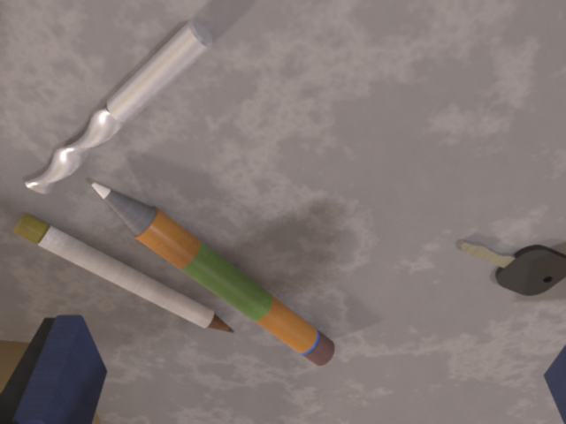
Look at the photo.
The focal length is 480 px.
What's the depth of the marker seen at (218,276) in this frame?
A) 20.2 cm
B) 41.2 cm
A
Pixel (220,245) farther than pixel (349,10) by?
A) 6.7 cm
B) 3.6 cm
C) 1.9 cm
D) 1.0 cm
A
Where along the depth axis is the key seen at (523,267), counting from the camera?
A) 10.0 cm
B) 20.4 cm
B
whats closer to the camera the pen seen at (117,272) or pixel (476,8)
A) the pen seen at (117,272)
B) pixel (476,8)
B
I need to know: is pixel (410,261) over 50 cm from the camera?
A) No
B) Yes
A
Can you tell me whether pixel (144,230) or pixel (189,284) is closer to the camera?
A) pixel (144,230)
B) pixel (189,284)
A
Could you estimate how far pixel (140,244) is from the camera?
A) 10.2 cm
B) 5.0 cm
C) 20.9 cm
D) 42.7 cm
C
